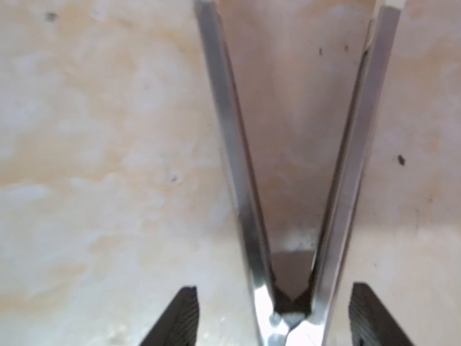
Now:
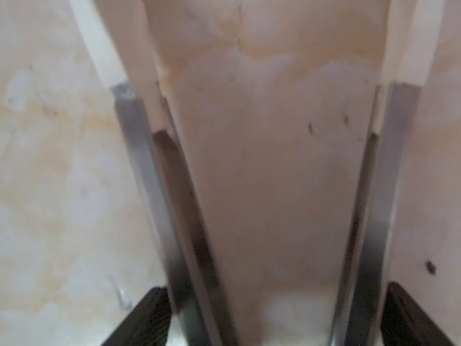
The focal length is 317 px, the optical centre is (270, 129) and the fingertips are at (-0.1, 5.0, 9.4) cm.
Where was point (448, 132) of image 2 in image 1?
[417, 62]
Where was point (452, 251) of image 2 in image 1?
[417, 149]
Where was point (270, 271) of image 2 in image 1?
[284, 156]
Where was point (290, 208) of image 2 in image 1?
[302, 109]
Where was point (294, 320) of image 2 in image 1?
[299, 194]
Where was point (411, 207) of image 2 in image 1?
[388, 115]
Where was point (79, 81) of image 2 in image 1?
[151, 2]
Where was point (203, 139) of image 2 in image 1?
[242, 52]
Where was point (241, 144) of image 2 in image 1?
[270, 59]
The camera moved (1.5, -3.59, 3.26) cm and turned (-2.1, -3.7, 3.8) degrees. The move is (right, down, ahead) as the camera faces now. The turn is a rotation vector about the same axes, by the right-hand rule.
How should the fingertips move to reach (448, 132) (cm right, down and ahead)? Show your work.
Same point in image 1: (417, 62)
Lens distortion: small
With the camera's turn undone = (417, 62) rotated by (2.1, 3.7, -3.8) degrees = (439, 37)
Disparity in y = 37 - 132 = -95 px
Pixels from centre = 37 - 129 = -92 px
Depth = (focal length * move down - pixels from centre * move ahead) / disparity = (317 * (-3.59) - (-92) * 3.26) / (-95) = (-1138.03 - (-299.92)) / (-95) = -838.11 / (-95) = 8.8 cm
Right of the camera = (x - centre x) * depth / focal length = (448 - 270) * 8.8 / 317 = 4.9 cm
Down from the camera = (y - centre y) * depth / focal length = (132 - 129) * 8.8 / 317 = 0.1 cm
Offset = (right, down, depth) - fingertips = (4.9, 0.1, 8.8) - (-0.1, 5.0, 9.4) = (5.0, -4.9, -0.6) cm
Between the fingers? no
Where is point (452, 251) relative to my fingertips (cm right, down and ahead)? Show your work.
Same point in image 1: (417, 149)
Lens distortion: small
With the camera's turn undone = (417, 149) rotated by (2.1, 3.7, -3.8) degrees = (443, 127)
Disparity in y = 127 - 251 = -124 px
Pixels from centre = 127 - 129 = -2 px
Depth = (focal length * move down - pixels from centre * move ahead) / disparity = (317 * (-3.59) - (-2) * 3.26) / (-124) = (-1138.03 - (-6.52)) / (-124) = -1131.51 / (-124) = 9.1 cm
Right of the camera ≈ 5.3 cm
Down from the camera ≈ 3.3 cm
Offset = (right, down, depth) - fingertips = (5.3, 3.3, 9.1) - (-0.1, 5.0, 9.4) = (5.4, -1.7, -0.3) cm
Between the fingers? no
